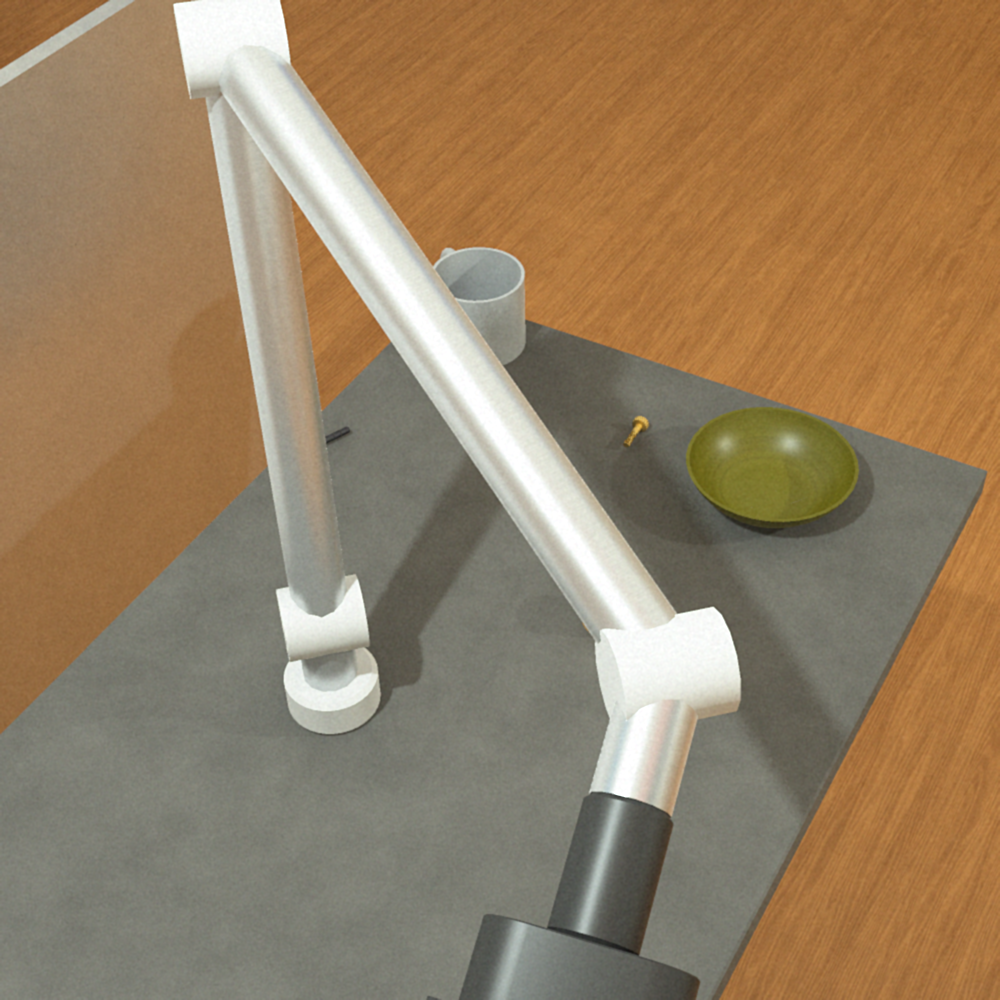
What depth does the camera see the bowl at (772, 466) at? Reply in plain English.
141 centimeters, roughly.
Depth of the surface at (621, 741) from the viewer? Reply in plain English.
About 78 centimeters from the camera.
Pick the nearer of the mug at (487, 283) and the surface at (344, 647). Reply in plain English.
Looks like the surface at (344, 647).
